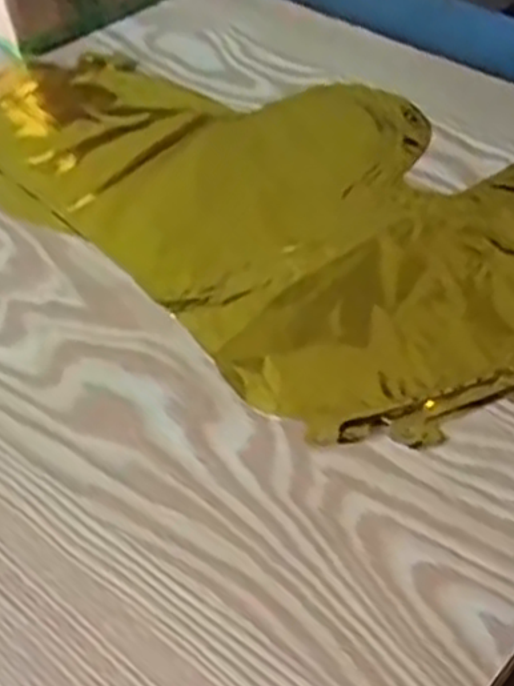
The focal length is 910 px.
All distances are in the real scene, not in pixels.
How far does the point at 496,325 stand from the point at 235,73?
28.9cm

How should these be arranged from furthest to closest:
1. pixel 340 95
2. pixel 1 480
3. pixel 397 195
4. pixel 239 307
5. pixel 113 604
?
1. pixel 340 95
2. pixel 397 195
3. pixel 239 307
4. pixel 1 480
5. pixel 113 604

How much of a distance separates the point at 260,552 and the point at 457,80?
0.354 meters

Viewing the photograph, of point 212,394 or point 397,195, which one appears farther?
point 397,195

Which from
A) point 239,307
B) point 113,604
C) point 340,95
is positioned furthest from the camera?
point 340,95

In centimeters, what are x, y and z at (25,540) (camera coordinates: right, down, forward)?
(-9.8, 8.4, 39.3)

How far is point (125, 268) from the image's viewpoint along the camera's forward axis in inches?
19.97

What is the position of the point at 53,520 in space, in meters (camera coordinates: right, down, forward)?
(-0.088, 0.077, 0.399)

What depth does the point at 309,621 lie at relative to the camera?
35.0 cm

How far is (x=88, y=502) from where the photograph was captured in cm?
40.2

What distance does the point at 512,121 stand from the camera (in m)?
0.553

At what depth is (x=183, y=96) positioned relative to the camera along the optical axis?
62.1 centimetres

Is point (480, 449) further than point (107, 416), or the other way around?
point (107, 416)

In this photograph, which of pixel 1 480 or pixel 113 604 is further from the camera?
pixel 1 480

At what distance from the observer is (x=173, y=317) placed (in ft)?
1.525

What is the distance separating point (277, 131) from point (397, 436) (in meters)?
0.243

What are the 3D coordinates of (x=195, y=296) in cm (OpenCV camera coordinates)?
(-3.1, -2.4, 47.6)

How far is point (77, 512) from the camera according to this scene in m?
0.400

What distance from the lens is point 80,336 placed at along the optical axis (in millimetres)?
474

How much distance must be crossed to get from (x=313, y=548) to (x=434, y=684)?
75mm

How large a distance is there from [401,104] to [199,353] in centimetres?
23.1

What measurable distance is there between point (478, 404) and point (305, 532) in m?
0.101

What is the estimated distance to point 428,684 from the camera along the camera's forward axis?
0.324m
